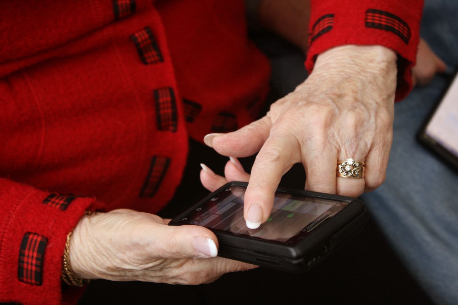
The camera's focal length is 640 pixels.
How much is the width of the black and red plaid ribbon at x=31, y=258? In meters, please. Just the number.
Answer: 0.015
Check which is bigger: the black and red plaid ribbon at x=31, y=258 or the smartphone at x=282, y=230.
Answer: smartphone
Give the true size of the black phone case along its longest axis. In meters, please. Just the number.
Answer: 0.104
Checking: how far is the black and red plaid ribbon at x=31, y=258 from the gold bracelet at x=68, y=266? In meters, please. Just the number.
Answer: 0.024
